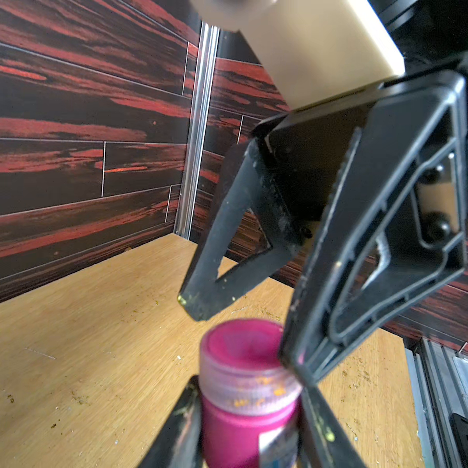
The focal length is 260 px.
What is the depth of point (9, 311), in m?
0.430
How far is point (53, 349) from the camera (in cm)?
39.1
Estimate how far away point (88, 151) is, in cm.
48.4
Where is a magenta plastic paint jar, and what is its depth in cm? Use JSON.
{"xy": [250, 389], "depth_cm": 6.8}
